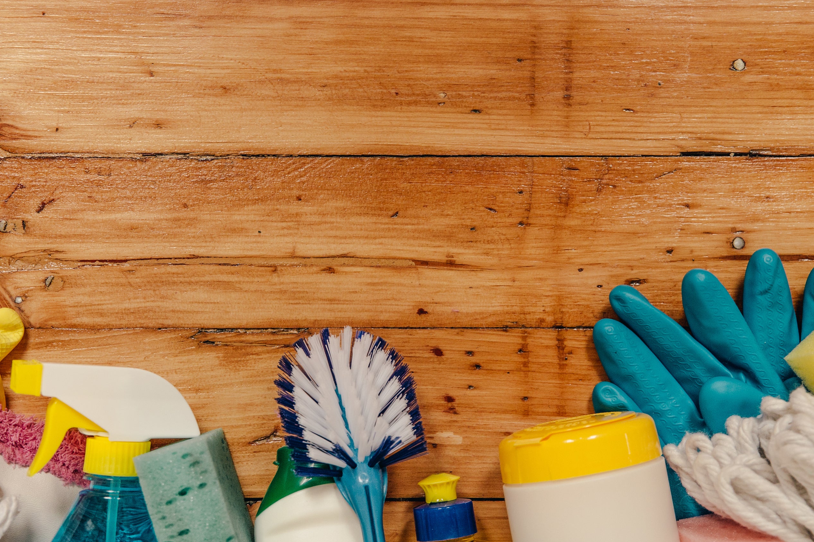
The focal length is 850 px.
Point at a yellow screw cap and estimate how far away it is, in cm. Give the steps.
Position in the image: (578, 447)
Edges: (500, 460), (656, 433)
Size in the image = √((656 − 500)² + (460 − 433)²) = 158 px
Physical size ≈ 7.4 cm
Depth = focal length × physical size / size in the image = 850 × 7.4 / 158 = 39.8 cm
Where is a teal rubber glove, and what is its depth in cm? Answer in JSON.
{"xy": [708, 352], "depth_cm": 47.1}
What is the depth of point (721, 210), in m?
0.479
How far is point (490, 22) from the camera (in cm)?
47.5
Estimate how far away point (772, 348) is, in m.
0.470
